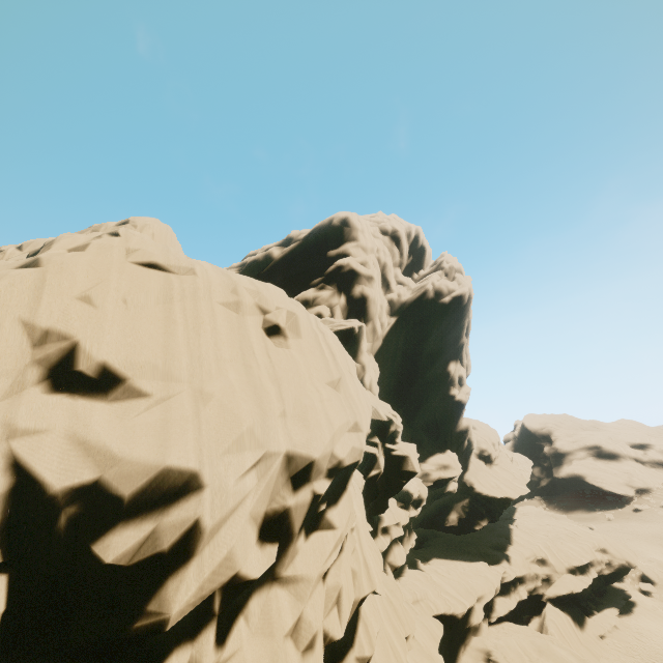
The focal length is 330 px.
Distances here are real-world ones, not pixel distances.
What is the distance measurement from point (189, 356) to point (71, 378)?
2412mm

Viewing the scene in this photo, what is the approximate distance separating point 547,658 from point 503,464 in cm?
2256

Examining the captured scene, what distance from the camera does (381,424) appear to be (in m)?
19.3

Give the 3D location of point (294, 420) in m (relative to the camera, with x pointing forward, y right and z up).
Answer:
(8.84, -0.98, -2.36)

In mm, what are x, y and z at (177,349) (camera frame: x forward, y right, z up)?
(8539, -3963, -467)

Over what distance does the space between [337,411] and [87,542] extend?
20.3ft

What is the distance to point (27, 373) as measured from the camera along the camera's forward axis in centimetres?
660

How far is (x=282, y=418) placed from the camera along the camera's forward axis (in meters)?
8.60

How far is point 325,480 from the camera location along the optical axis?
8.86 meters

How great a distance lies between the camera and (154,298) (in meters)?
9.42

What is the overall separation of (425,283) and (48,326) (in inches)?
1274

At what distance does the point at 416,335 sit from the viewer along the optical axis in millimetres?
34750

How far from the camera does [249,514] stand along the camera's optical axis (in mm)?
6914

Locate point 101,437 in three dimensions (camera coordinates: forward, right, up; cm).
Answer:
(645, -448, -206)

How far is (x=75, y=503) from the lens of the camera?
5.84 metres

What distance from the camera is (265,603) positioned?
7.28 meters

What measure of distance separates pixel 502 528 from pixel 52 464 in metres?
50.4

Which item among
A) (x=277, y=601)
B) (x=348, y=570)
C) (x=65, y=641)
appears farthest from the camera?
(x=348, y=570)

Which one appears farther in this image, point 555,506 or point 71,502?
point 555,506

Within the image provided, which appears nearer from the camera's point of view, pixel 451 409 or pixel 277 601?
pixel 277 601

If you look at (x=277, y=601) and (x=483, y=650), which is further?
(x=483, y=650)

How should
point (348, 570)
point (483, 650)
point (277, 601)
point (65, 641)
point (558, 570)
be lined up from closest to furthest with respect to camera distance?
point (65, 641) < point (277, 601) < point (348, 570) < point (483, 650) < point (558, 570)

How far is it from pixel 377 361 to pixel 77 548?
2699 cm
